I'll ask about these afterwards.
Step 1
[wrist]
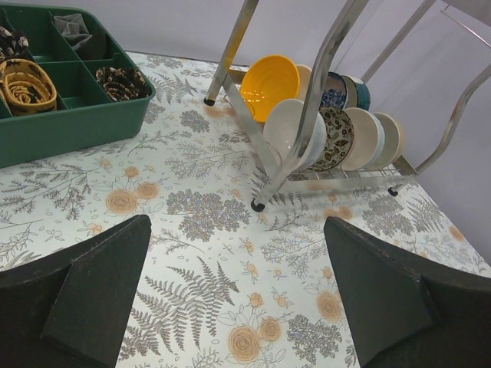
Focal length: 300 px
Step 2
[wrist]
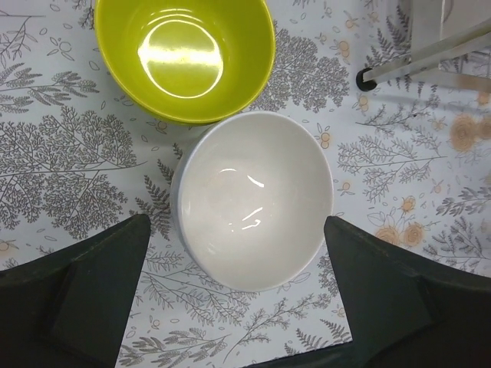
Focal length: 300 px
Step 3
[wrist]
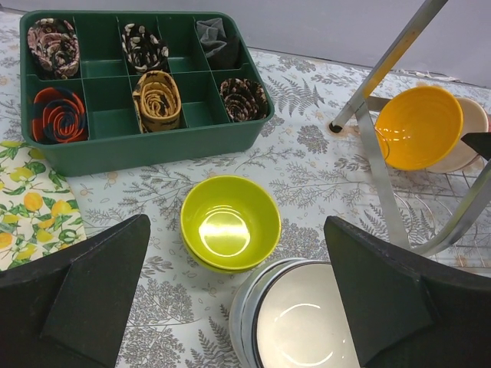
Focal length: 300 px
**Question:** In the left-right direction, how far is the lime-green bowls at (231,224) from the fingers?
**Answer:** 0.9 cm left

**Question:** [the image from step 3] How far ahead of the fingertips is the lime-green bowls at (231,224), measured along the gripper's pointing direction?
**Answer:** 12.0 cm

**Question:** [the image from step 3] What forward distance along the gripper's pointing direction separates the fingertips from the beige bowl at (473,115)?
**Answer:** 26.9 cm

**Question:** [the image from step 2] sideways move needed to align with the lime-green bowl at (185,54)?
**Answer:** 4.1 cm left

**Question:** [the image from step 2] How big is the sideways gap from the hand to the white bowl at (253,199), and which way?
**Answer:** 1.2 cm right

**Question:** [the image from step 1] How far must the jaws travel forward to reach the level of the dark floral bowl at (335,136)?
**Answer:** 30.1 cm

